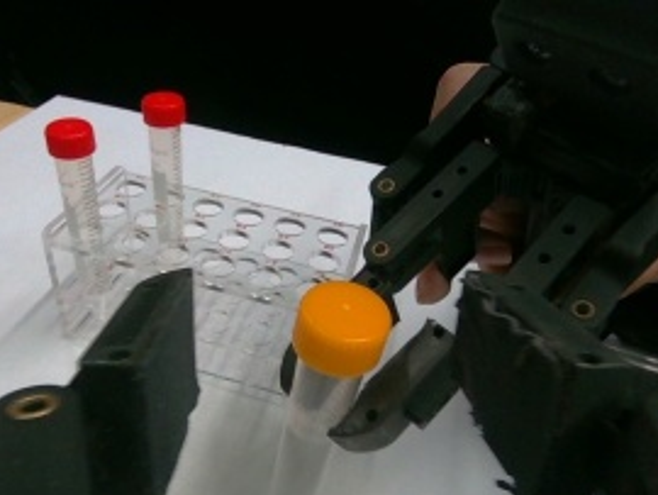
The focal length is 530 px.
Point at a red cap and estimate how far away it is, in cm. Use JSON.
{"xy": [67, 130], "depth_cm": 23.2}
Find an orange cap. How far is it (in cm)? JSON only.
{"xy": [344, 320], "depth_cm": 11.5}
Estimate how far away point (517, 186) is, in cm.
16.8
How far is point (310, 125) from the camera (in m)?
1.020
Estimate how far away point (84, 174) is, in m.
0.243
